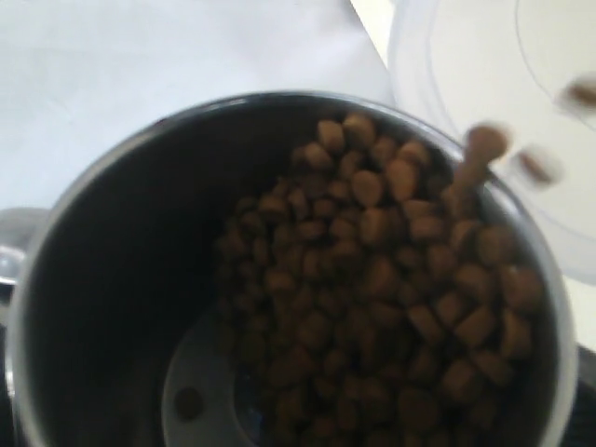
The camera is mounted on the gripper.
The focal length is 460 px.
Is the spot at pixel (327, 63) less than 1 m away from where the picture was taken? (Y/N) Y.
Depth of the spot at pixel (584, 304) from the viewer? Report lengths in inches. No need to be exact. Roughly 14 in.
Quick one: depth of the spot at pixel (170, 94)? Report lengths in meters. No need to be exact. Roughly 0.38 m.
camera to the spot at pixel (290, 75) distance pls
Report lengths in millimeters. Roughly 410 mm.
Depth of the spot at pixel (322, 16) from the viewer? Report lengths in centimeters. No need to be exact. Roughly 42 cm.
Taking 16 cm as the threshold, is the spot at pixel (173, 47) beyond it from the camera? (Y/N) Y.
